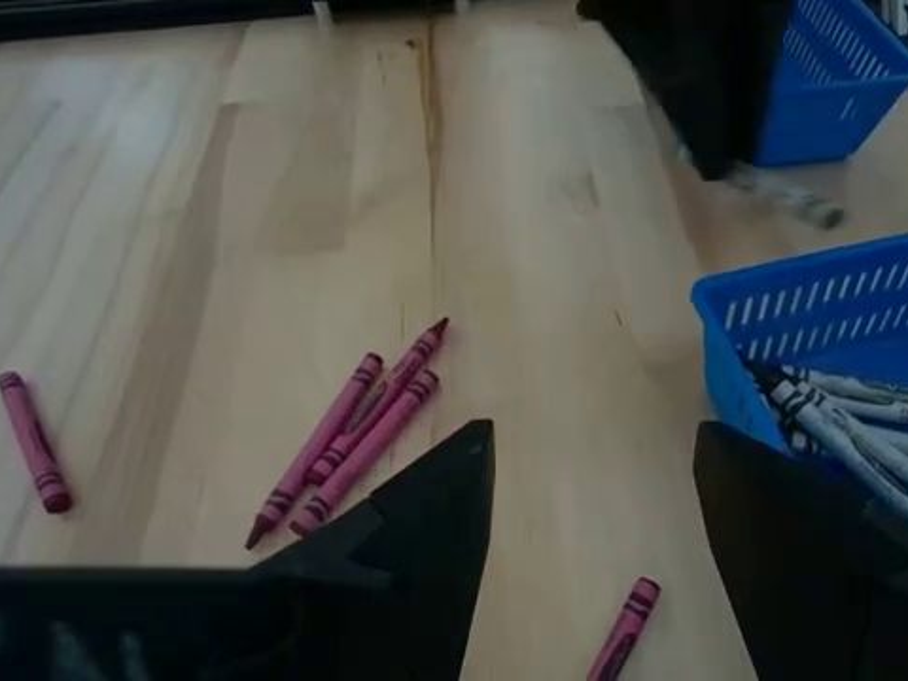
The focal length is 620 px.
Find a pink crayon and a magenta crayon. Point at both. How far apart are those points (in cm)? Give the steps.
Pink crayon: at (279, 502), depth ≈ 23.1 cm
Magenta crayon: at (17, 398), depth ≈ 26.4 cm
Gap in the image plane ≈ 13.4 cm
Depth gap = 26.4 − 23.1 = 3.3 cm
Total distance = √(gap in the image plane² + depth gap²) = √(13.4² + 3.3²) = 13.8 cm
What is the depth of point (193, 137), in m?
0.383
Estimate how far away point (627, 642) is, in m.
0.202
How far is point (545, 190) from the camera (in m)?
0.342
